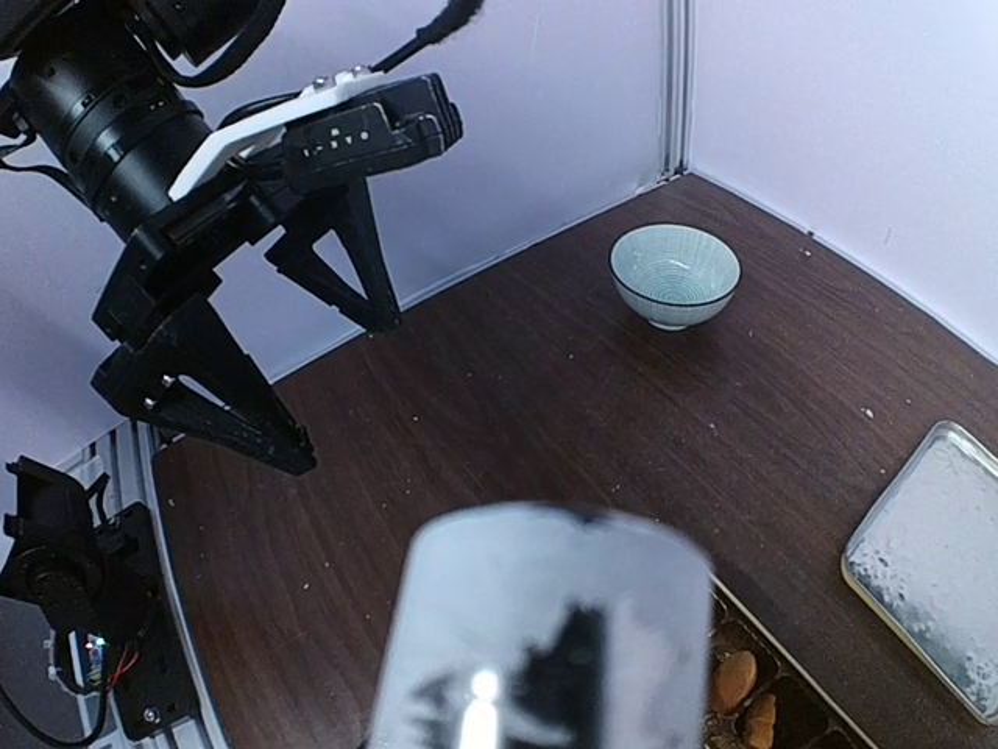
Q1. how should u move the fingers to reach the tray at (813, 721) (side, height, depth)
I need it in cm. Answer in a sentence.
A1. The move that takes the tool tip to the tray at (813, 721), in its own frame, is 15.3 cm right, 15.3 cm down and 4.6 cm forward.

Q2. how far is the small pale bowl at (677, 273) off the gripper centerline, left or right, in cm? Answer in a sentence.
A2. In the left-right direction, the small pale bowl is displaced from the claw by 15.2 cm right.

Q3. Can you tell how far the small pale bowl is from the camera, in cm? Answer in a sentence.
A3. From where the picture was taken, the small pale bowl is about 46.0 cm away.

